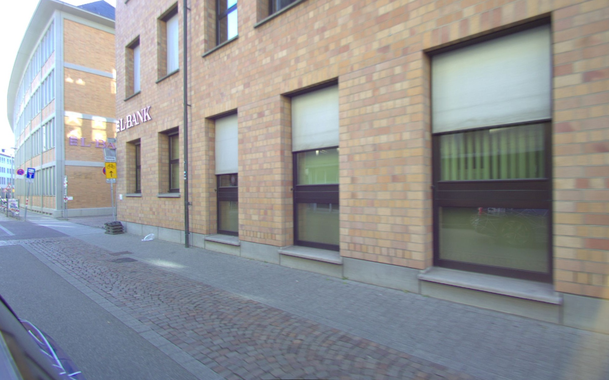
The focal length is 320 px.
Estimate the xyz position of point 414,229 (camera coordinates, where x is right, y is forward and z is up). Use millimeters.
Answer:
(1688, 4643, -578)

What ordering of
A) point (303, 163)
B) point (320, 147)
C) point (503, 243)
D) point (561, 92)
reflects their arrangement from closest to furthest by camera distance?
point (561, 92), point (503, 243), point (320, 147), point (303, 163)

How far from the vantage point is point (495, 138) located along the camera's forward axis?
434cm

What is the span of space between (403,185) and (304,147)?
2.43 metres

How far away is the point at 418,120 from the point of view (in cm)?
462

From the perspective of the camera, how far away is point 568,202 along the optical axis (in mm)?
3494

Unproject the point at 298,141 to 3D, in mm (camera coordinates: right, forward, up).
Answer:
(-32, 6717, 979)

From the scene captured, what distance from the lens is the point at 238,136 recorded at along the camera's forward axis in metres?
8.06

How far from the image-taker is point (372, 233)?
5098 mm

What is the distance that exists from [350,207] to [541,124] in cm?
285

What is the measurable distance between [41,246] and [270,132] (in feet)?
27.6

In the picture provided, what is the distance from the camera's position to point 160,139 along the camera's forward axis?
10737mm

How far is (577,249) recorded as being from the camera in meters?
3.46

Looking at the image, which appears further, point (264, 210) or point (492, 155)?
point (264, 210)

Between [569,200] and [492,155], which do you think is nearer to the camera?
[569,200]

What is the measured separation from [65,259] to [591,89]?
10176 millimetres

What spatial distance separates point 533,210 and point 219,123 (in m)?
7.25

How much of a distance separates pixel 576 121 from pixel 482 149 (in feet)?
3.59

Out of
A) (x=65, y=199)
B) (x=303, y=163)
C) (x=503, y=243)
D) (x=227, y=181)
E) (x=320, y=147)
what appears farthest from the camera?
(x=65, y=199)

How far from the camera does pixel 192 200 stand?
907cm

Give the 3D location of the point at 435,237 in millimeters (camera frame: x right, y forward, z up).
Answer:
(2060, 4789, -713)

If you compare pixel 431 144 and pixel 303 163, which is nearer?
pixel 431 144

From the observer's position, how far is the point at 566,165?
11.6 ft
